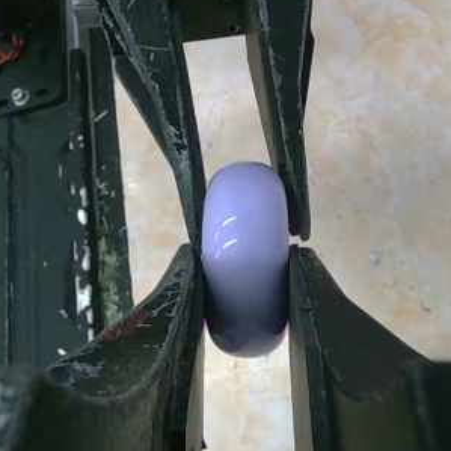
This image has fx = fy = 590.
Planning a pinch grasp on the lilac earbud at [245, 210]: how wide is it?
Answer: 0.7 in
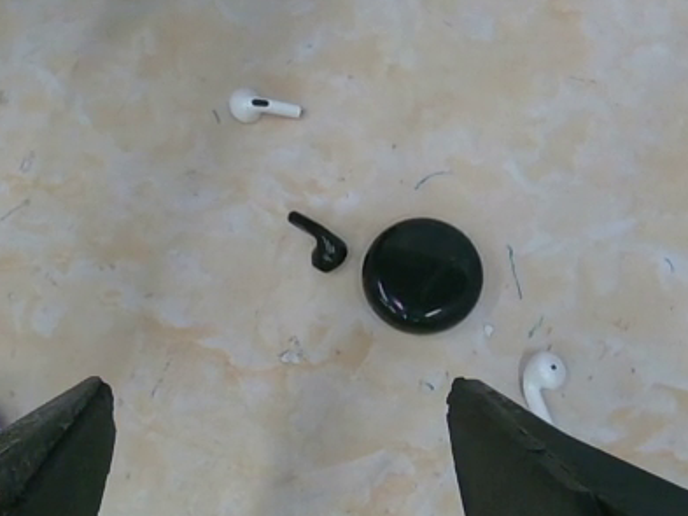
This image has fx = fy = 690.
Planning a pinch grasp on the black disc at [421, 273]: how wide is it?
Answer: 1.9 in
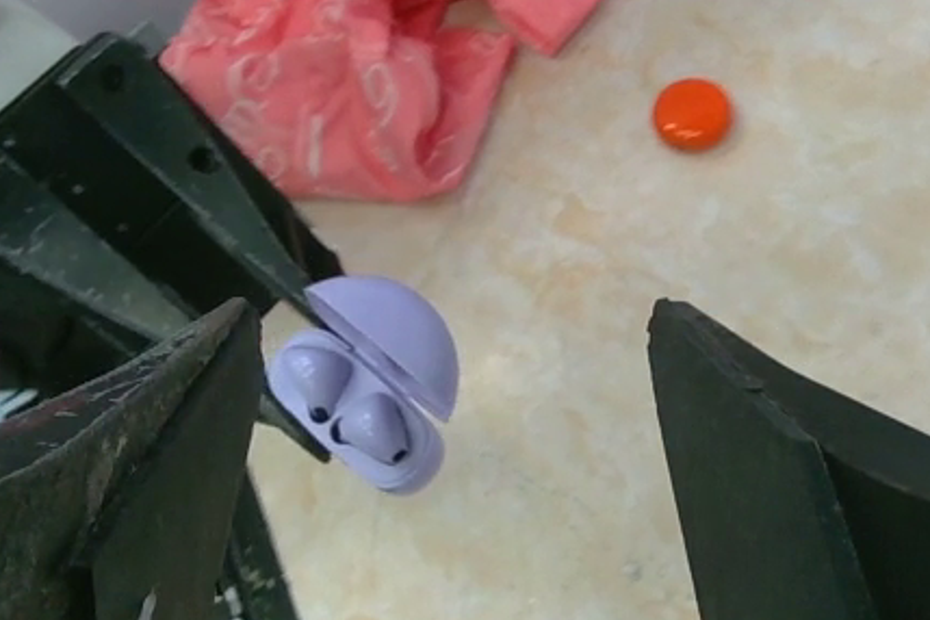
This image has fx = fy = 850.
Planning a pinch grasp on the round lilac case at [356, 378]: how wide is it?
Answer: 1.7 in
